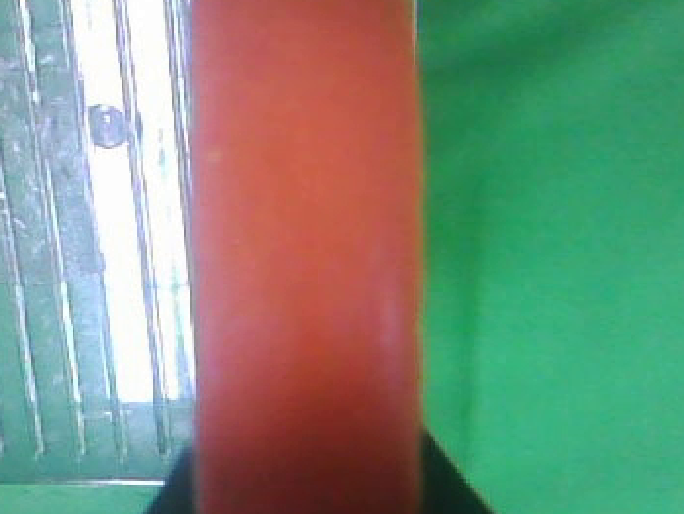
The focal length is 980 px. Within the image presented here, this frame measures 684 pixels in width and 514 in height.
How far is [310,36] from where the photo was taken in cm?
6.9

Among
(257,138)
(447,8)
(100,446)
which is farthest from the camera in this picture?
(100,446)

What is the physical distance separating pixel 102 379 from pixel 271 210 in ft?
0.602

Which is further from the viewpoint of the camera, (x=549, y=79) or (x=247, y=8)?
(x=549, y=79)

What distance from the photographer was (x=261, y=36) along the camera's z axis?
69 mm

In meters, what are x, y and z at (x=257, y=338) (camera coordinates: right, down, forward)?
(-0.006, 0.006, 0.070)

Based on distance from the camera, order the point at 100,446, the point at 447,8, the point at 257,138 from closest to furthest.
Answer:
1. the point at 257,138
2. the point at 447,8
3. the point at 100,446

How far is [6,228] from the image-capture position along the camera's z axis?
23.0cm

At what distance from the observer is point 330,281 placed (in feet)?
0.230

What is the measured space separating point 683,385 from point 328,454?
7.18 inches

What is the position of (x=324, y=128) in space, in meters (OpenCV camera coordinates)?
(-0.001, -0.009, 0.069)

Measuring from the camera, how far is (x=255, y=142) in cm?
6.8

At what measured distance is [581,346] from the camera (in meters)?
0.234

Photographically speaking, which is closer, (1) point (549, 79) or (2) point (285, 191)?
(2) point (285, 191)

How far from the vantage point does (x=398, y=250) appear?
72mm

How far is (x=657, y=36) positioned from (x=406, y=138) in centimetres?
15.4

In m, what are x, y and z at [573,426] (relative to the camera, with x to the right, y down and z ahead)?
(0.056, 0.041, 0.242)

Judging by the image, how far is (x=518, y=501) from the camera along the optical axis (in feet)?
0.821

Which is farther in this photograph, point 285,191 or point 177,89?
point 177,89

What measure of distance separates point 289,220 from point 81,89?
0.162 metres

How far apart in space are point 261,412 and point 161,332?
0.169 m

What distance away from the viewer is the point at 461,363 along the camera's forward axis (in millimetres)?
238

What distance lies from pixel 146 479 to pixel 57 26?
11.5 centimetres
